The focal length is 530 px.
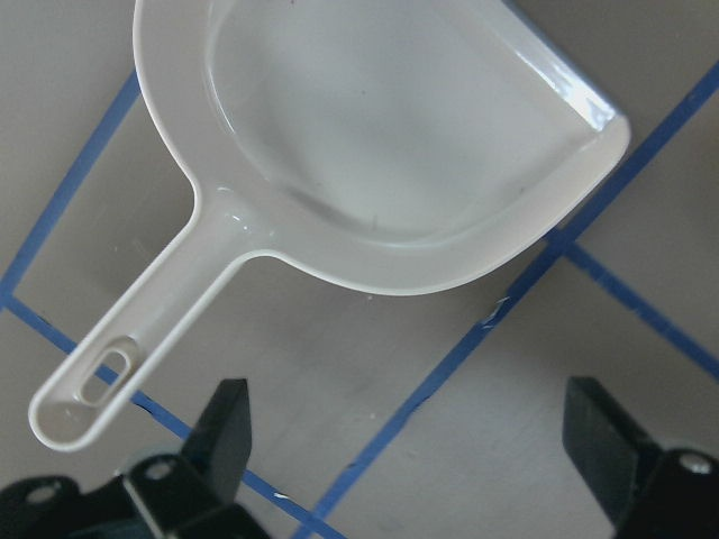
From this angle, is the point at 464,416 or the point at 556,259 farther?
the point at 464,416

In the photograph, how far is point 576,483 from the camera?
0.324 meters

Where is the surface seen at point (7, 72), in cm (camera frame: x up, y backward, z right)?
(10.9, -29.2, -20.2)

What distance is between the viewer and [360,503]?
1.102 feet

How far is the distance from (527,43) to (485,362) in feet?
0.577

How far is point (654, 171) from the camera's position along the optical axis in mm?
282

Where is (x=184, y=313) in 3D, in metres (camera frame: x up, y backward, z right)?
(-0.021, -0.242, -0.085)

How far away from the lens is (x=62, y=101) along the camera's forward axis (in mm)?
294

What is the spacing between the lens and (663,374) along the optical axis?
305 millimetres

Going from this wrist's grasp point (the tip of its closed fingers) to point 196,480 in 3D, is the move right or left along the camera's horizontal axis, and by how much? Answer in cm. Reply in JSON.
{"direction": "left", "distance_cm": 4.2}

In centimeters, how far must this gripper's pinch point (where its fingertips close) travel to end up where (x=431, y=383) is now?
16.1

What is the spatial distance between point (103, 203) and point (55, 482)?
0.245 meters

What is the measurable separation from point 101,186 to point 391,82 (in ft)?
0.576

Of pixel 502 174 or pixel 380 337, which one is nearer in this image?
pixel 502 174

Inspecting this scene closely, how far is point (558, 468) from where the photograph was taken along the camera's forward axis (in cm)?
32.2

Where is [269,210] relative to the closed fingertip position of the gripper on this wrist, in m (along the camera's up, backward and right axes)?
(0.068, -0.116, -0.064)

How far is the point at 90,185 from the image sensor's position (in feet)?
0.994

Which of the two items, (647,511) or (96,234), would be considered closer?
(647,511)

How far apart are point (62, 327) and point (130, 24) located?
0.183 metres

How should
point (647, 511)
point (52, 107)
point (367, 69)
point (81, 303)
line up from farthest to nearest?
point (81, 303)
point (52, 107)
point (367, 69)
point (647, 511)

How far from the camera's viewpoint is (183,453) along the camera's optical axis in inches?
4.29

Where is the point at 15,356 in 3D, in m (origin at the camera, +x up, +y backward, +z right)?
(-0.056, -0.328, -0.222)

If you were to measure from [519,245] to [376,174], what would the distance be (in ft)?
0.278

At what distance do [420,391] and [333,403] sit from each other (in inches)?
2.13

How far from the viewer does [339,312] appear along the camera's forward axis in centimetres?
31.0

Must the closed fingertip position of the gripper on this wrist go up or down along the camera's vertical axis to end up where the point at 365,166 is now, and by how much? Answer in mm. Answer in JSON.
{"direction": "up", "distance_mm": 93}

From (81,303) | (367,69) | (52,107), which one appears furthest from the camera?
(81,303)
